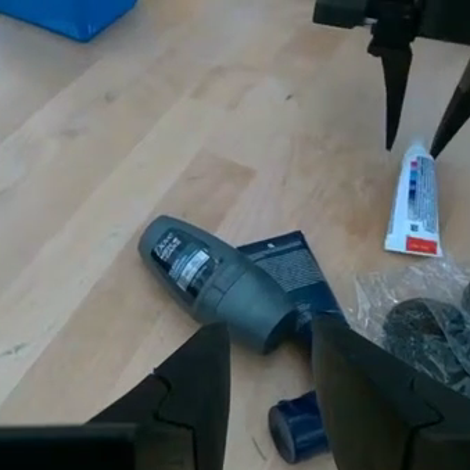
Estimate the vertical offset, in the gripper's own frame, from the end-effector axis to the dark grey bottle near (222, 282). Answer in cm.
down by 3.9 cm
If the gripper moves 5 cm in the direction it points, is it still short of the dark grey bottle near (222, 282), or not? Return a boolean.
true
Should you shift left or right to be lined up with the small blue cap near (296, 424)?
right
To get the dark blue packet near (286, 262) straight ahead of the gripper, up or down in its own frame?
down
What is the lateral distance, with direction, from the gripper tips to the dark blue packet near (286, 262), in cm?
right by 2.6 cm
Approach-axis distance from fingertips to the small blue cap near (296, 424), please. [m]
0.074 m
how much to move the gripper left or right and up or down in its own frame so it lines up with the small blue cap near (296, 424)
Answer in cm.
right by 2.2 cm / down by 9.2 cm
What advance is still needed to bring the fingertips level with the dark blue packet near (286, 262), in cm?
16.2 cm
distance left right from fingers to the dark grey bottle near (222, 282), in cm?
left by 1.3 cm
